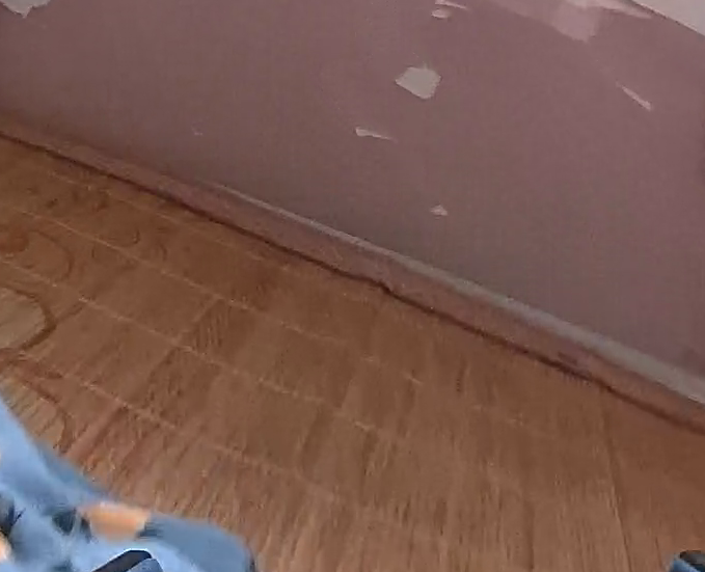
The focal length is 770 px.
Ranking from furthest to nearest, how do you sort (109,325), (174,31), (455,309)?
1. (174,31)
2. (455,309)
3. (109,325)

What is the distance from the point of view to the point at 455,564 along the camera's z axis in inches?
11.34

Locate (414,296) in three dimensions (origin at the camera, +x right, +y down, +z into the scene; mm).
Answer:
(40, 7, 505)

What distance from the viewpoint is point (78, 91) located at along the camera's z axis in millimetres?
594

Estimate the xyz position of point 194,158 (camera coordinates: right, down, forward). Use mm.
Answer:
(-123, -101, 593)

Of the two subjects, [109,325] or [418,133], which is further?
[418,133]

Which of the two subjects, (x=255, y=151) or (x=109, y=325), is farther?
(x=255, y=151)

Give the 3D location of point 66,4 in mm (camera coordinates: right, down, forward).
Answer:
(-234, -233, 576)

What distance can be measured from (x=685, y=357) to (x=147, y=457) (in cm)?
44.5

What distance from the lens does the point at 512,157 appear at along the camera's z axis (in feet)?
1.818

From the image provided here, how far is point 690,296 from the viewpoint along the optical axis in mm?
556

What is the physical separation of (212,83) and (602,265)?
32.6cm

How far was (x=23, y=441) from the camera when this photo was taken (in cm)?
21.6

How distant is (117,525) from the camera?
0.717 ft

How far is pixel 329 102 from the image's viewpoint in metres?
0.567

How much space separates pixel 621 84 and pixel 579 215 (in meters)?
0.103

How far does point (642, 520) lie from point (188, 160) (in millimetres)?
419

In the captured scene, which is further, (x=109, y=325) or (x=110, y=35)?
(x=110, y=35)

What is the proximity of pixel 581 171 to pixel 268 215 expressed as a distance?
0.227 meters

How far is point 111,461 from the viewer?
27.0 centimetres

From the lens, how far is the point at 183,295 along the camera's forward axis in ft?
1.337

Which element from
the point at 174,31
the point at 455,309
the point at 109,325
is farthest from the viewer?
the point at 174,31

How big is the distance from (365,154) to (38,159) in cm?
23.6
